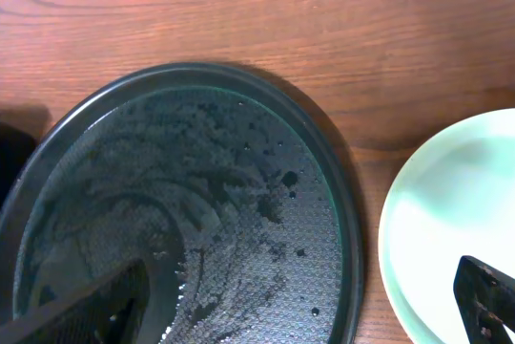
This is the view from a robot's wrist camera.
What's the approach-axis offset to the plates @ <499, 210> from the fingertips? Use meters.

0.115 meters

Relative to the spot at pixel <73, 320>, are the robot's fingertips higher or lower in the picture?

higher

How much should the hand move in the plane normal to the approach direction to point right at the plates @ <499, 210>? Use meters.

right: 0.143 meters / down: 0.044 meters

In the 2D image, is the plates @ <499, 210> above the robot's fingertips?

yes

